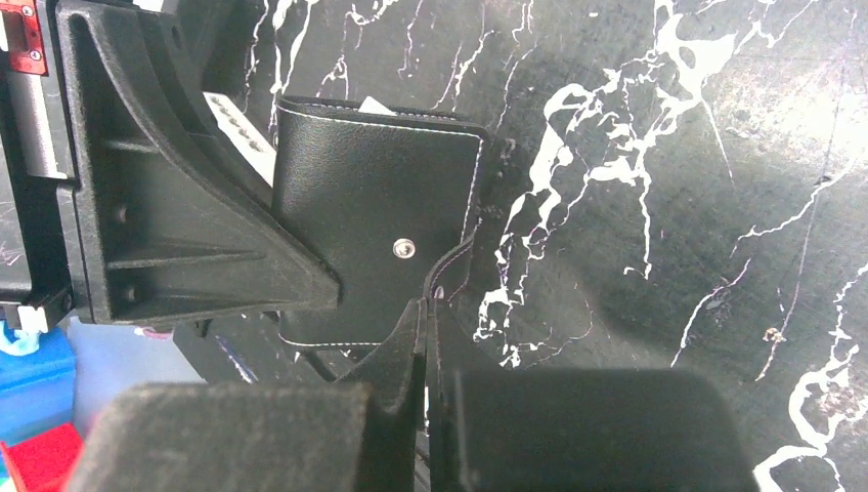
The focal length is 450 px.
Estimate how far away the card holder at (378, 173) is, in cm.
17.2
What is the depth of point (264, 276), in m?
0.17
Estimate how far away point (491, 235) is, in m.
0.23
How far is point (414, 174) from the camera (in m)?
0.16
